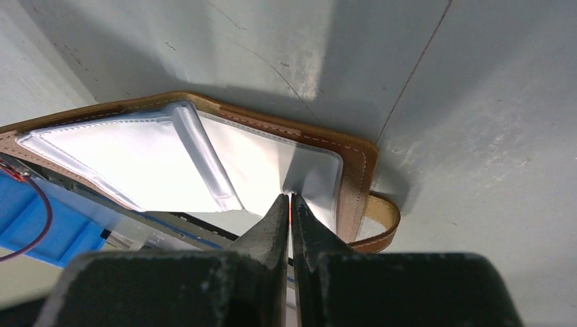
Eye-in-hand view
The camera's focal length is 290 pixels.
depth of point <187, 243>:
41 centimetres
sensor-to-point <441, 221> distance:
12 centimetres
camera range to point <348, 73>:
8 centimetres
